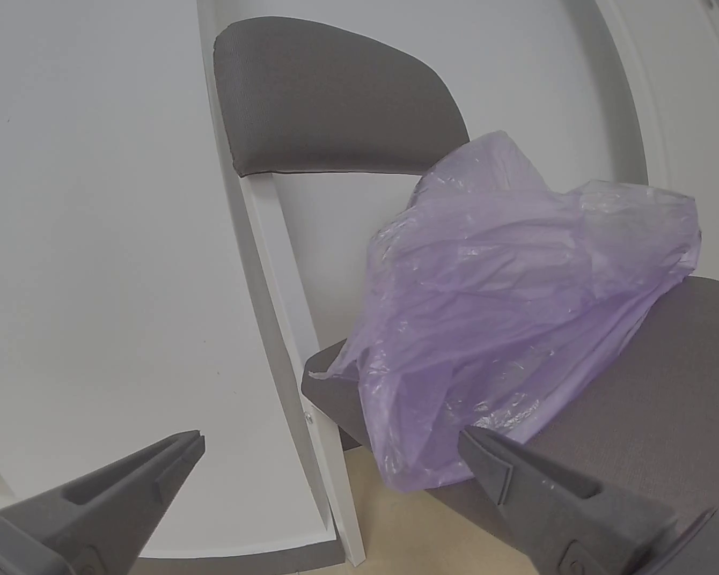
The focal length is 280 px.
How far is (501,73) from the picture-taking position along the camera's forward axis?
2.033 ft

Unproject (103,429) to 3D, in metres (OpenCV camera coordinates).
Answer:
(-0.312, 0.177, 0.230)

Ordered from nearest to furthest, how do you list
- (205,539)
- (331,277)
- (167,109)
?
(167,109) → (205,539) → (331,277)

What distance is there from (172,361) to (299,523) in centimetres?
30.0

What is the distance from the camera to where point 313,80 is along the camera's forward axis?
24.4cm

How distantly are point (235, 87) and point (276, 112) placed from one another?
0.046m

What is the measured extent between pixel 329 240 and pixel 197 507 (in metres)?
0.507

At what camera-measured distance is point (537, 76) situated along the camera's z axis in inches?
25.85

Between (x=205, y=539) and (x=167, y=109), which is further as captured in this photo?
(x=205, y=539)

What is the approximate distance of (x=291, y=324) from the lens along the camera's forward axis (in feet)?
0.819

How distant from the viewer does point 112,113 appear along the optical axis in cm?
19.3

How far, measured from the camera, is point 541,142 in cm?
68.7

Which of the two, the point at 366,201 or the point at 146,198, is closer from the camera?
the point at 146,198

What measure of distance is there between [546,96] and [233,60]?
3.017 feet

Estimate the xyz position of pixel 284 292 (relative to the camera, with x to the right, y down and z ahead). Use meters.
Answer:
(-0.069, 0.005, 0.249)

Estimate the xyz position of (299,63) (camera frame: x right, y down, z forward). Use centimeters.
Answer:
(-5.5, -23.1, 23.5)

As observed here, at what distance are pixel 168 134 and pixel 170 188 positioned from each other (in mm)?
57

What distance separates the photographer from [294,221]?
1.718ft

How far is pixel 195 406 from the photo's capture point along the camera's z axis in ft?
0.857

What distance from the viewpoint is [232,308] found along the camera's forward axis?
10.26 inches

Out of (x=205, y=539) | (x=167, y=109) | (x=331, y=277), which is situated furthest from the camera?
(x=331, y=277)

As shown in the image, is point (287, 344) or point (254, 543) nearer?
point (287, 344)

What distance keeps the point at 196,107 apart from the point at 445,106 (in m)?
0.361
